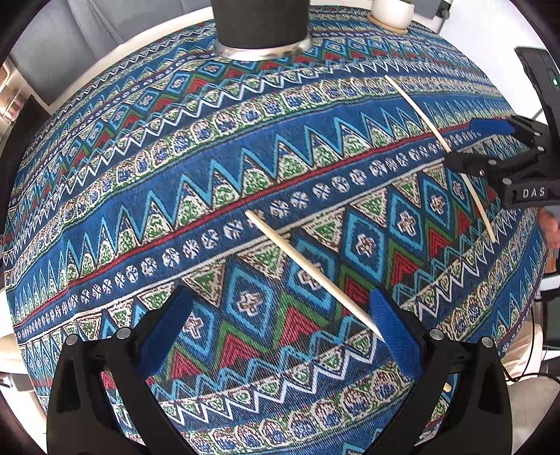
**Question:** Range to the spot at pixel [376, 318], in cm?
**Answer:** The spot at pixel [376, 318] sits about 9.8 cm away.

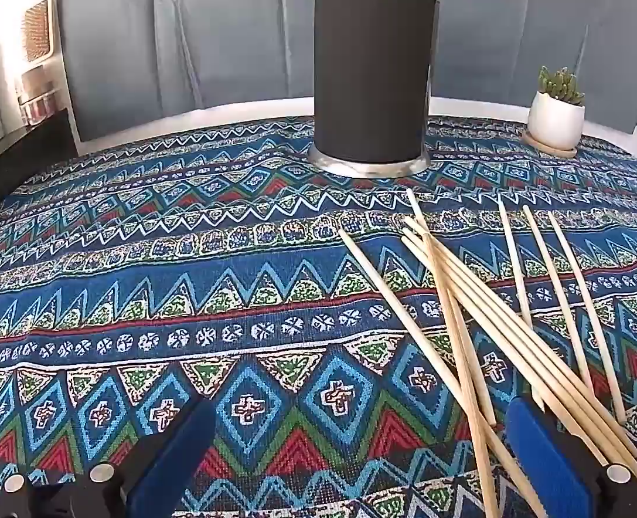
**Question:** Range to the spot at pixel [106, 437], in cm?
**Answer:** The spot at pixel [106, 437] sits about 12.3 cm away.

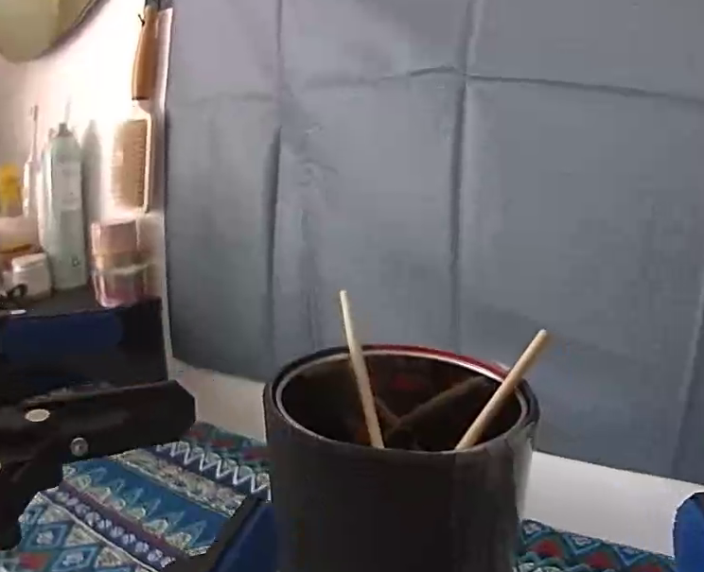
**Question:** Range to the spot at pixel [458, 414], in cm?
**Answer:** The spot at pixel [458, 414] sits about 25.5 cm away.

